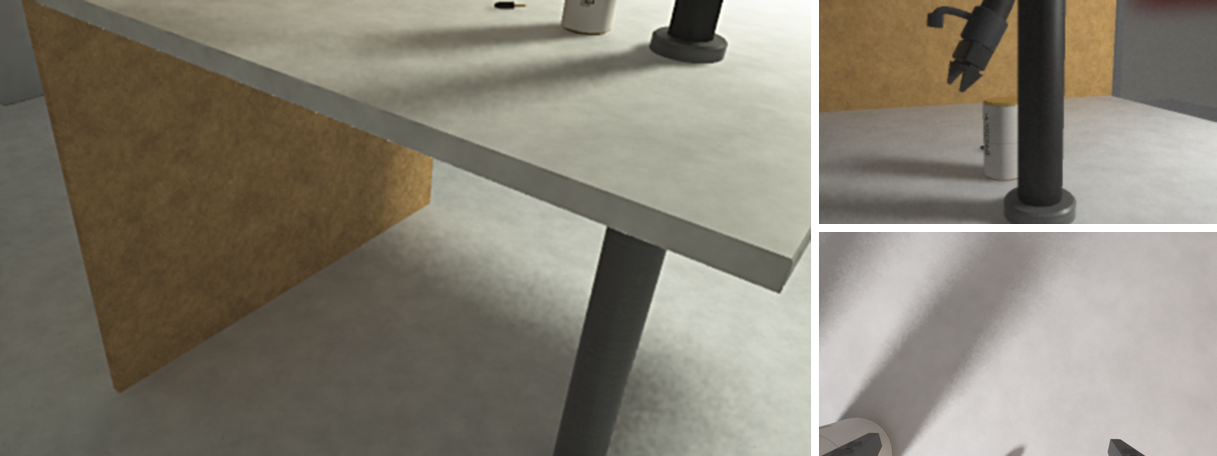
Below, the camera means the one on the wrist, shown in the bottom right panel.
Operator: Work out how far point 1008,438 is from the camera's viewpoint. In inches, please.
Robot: about 8.8 inches
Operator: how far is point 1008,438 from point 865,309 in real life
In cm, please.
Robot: about 18.2 centimetres
